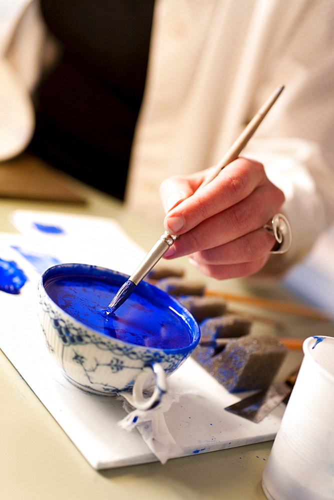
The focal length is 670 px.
the bowl rim size along longest axis ... 9cm
Distance (the bowl rim located at (140, 289), the white tissue paper located at (153, 426)) ... 8cm
estimated width of the silver ring ... 2cm
the white tissue paper - width ... 4cm
nearest pick (the white tissue paper, the bowl rim) ... the white tissue paper
